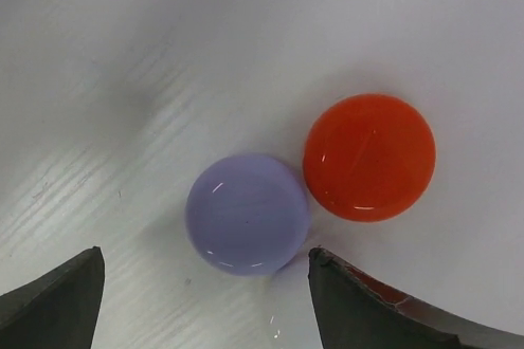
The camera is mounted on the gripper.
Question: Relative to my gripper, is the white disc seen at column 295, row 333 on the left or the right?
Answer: Should be right.

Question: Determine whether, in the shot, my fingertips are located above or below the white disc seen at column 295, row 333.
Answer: In the shot, the fingertips are above the white disc seen at column 295, row 333.

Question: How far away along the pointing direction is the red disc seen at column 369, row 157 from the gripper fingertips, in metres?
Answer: 0.027 metres.

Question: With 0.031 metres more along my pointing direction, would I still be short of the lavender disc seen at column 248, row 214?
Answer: nope

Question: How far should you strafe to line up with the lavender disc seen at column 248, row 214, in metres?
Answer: From here, 0.016 metres to the right.

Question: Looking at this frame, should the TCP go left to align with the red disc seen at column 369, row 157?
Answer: nope

